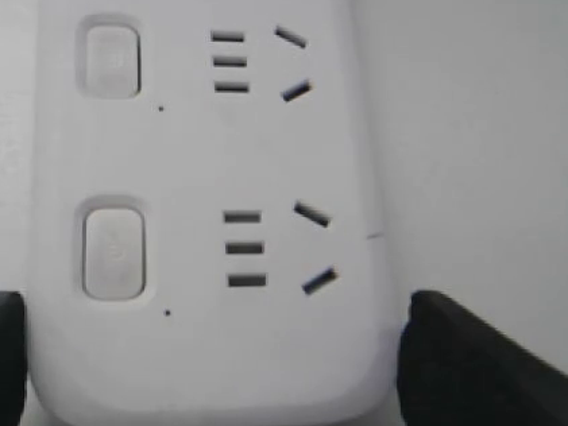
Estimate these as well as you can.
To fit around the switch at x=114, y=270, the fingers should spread 1.0 cm.
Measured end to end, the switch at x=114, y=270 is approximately 1.7 cm.
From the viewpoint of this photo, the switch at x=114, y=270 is 12.0 cm away.
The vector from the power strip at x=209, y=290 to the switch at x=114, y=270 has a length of 1.8 cm.
